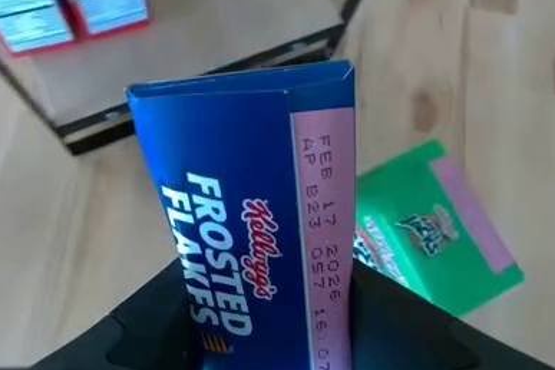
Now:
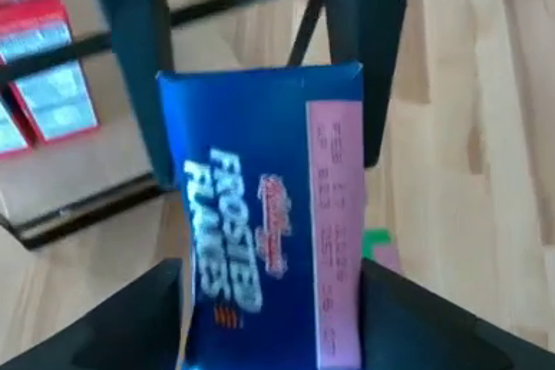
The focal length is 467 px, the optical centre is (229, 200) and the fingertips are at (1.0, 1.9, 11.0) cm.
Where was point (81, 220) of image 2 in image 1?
[127, 126]
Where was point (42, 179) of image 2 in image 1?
[86, 79]
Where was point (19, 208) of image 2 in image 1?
[63, 108]
